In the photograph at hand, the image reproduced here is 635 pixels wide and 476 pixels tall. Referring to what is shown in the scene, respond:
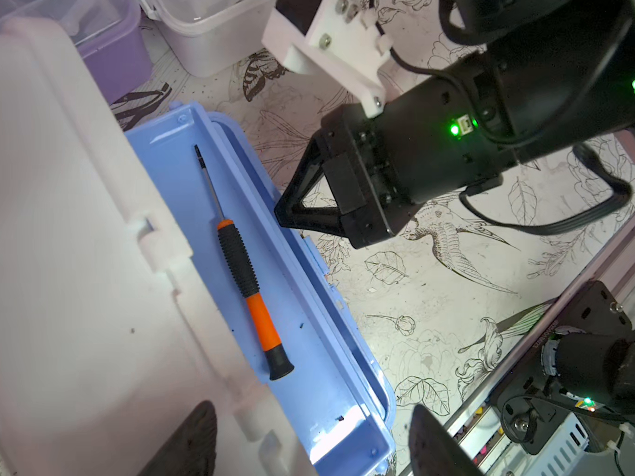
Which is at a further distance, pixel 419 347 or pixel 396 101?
pixel 419 347

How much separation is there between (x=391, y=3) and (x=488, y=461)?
0.504 metres

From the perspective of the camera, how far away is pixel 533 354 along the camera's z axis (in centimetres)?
34.4

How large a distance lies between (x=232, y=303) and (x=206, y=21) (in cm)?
22.4

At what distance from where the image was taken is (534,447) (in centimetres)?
32.5

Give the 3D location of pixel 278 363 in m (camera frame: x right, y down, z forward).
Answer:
(-0.034, 0.100, 0.262)

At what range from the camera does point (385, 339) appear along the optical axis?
32.1 cm

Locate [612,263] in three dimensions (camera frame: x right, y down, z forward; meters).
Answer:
(0.373, 0.030, 0.395)

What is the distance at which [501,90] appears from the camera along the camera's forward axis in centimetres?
13.5

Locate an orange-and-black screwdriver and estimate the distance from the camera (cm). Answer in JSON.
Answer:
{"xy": [249, 280], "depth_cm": 26.4}

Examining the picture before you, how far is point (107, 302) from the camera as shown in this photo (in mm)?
108

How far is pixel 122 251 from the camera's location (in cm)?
11.1

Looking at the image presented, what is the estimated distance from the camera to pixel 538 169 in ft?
1.301

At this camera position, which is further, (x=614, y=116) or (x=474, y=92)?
(x=474, y=92)

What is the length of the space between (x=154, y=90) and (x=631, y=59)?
0.349 m

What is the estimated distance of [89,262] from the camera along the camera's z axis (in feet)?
0.352

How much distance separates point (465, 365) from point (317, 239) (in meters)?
0.206

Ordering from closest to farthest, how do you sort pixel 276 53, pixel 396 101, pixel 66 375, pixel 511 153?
pixel 66 375, pixel 511 153, pixel 396 101, pixel 276 53
